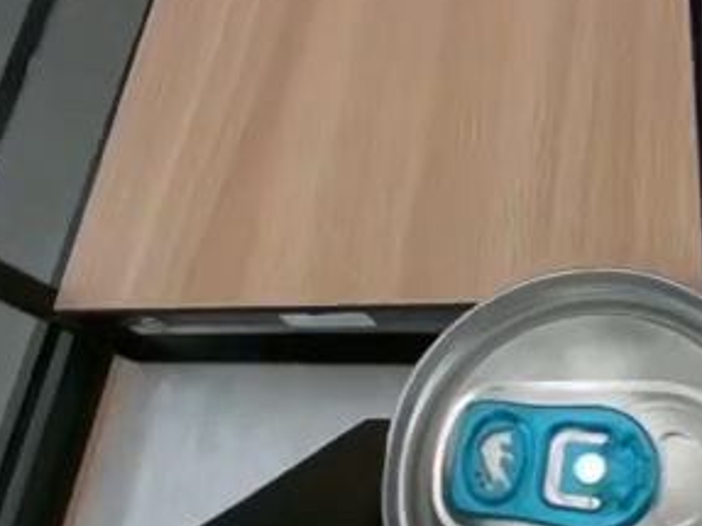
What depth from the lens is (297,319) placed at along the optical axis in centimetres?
22.7

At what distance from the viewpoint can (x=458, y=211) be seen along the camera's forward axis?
0.699ft

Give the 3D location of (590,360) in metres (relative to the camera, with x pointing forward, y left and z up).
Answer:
(0.094, -0.029, -0.012)

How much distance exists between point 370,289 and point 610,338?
4.87 inches

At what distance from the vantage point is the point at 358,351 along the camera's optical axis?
0.854 feet

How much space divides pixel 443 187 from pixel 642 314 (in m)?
0.13

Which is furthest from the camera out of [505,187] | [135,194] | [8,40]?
[8,40]

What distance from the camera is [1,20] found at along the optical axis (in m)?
2.02

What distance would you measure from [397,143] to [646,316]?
14.7cm

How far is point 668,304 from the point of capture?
9.1 cm

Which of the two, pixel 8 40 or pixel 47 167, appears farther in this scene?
pixel 8 40

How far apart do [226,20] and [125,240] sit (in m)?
0.08

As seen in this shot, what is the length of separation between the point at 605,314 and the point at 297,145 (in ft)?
0.54

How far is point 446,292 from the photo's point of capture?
0.20 meters

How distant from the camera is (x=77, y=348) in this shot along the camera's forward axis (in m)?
0.29

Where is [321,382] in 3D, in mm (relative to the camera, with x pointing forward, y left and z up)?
(262, 9, -39)

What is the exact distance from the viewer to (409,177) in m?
0.23

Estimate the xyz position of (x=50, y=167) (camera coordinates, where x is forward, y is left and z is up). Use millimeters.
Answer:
(1725, 585, 186)

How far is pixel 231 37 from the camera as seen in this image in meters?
0.28

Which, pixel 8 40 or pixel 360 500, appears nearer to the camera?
pixel 360 500

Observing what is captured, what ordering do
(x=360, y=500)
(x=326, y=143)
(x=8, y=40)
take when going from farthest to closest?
(x=8, y=40)
(x=326, y=143)
(x=360, y=500)

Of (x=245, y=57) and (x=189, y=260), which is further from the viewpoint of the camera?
(x=245, y=57)

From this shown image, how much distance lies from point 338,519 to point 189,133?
0.20 meters
